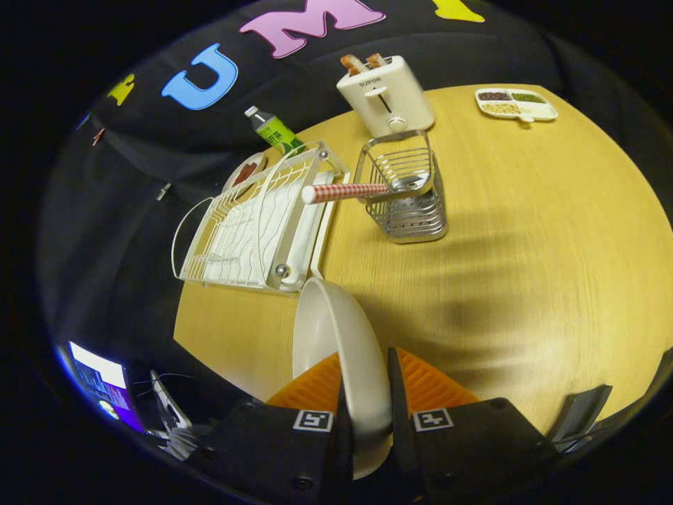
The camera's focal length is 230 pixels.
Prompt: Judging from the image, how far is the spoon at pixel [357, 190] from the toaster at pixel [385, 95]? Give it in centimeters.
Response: A string stretched from the spoon at pixel [357, 190] to the toaster at pixel [385, 95] would measure 24.3 cm.

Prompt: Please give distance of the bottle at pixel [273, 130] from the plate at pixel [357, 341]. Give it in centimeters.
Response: Straight-line distance, the bottle at pixel [273, 130] to the plate at pixel [357, 341]: 52.1 cm.

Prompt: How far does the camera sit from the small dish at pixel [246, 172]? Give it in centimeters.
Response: The distance from the camera to the small dish at pixel [246, 172] is 66.4 cm.

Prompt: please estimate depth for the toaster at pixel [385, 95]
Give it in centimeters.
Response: The toaster at pixel [385, 95] is at a depth of 27.2 cm.

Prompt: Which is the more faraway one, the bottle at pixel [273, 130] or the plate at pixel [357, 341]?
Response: Ranking the bottle at pixel [273, 130] and the plate at pixel [357, 341] by depth, the farther comes out as the bottle.

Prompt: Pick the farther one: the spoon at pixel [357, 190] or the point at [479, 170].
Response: Of the pair the spoon at pixel [357, 190] and the point at [479, 170], the one farther out is the point at [479, 170].

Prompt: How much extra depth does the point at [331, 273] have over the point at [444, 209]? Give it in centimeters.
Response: Measured from the camera, the point at [331, 273] sits behind the point at [444, 209] by 5.8 cm.

